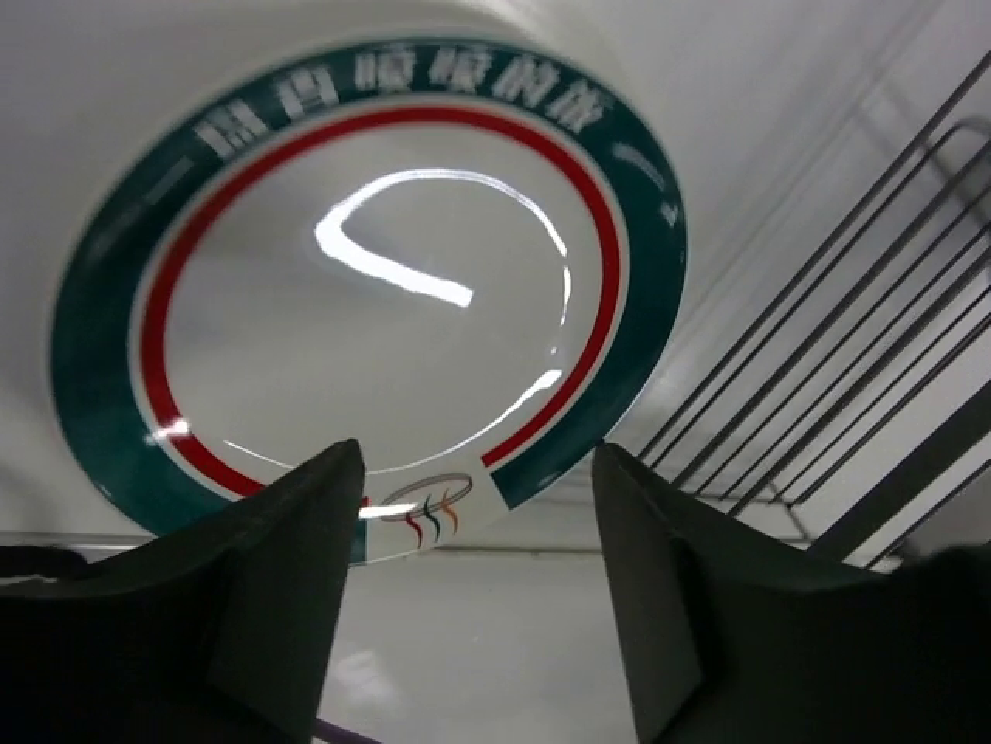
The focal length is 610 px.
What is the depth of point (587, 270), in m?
0.213
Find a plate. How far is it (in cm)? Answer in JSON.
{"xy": [408, 247], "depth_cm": 18.0}
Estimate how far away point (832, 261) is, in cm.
28.1
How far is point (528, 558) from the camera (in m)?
0.349
